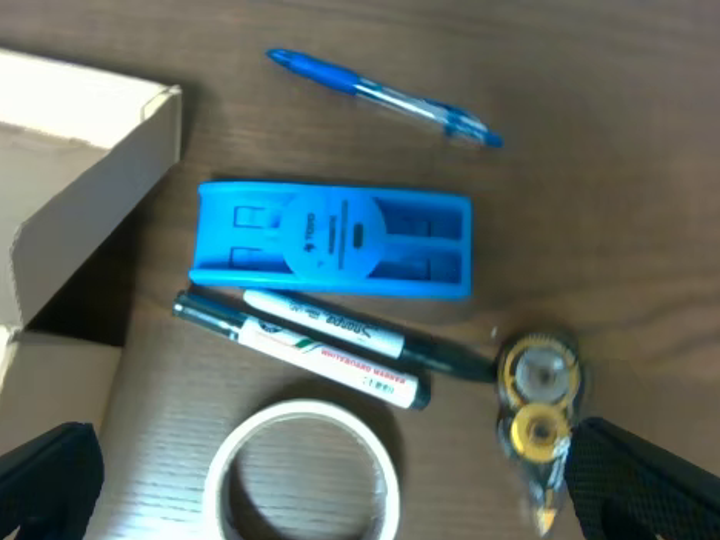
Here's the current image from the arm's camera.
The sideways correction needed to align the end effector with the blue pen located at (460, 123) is 7.4 cm right.
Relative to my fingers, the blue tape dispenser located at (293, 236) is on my left.
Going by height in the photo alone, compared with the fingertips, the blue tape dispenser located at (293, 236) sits higher.
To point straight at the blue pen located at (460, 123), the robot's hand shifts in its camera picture up.
